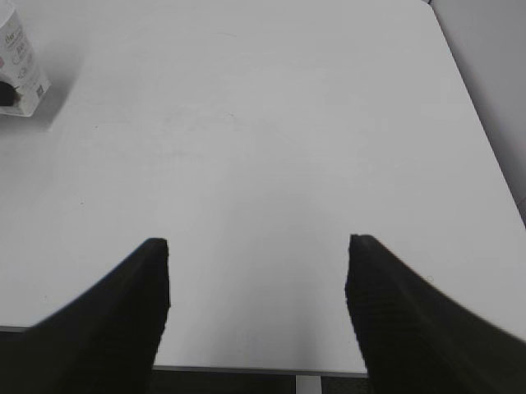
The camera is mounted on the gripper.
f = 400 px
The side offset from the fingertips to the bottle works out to 22.9 centimetres to the left.
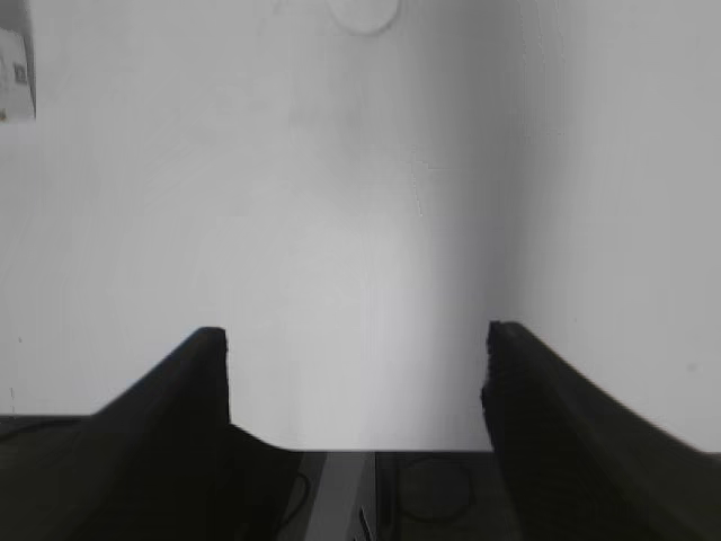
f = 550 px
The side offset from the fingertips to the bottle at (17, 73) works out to 19.7 centimetres to the left.
